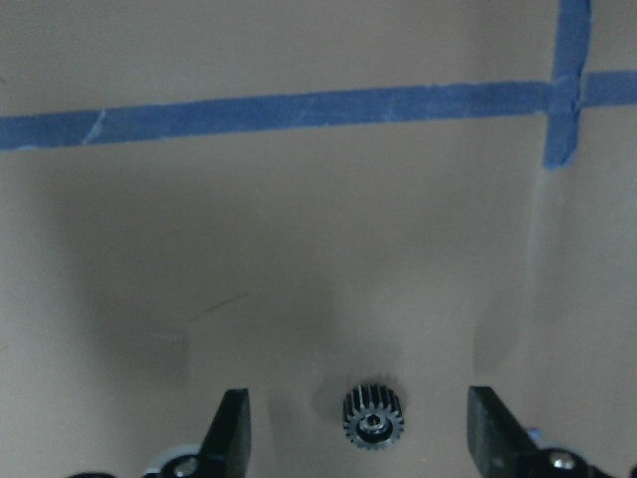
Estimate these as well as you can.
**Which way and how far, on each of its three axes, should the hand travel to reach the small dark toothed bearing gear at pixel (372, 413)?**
In gripper coordinates, the offset from the fingertips to the small dark toothed bearing gear at pixel (372, 413) is 0.6cm right, 0.5cm down and 0.5cm forward.

